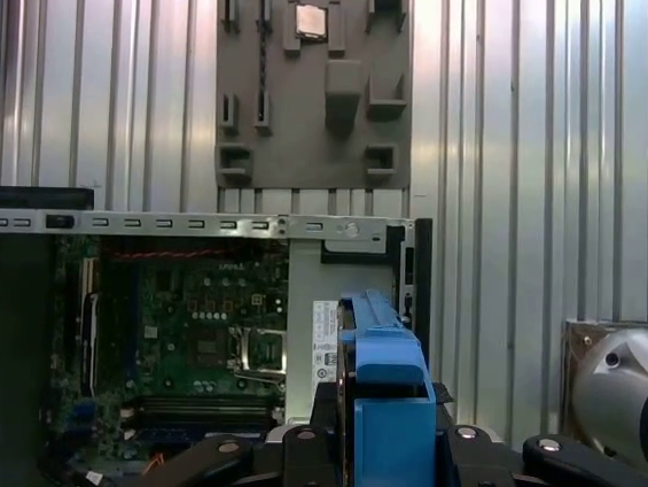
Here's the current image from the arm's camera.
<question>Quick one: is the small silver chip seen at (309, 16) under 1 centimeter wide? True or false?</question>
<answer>false</answer>
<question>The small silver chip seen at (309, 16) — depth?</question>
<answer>48.0 centimeters</answer>
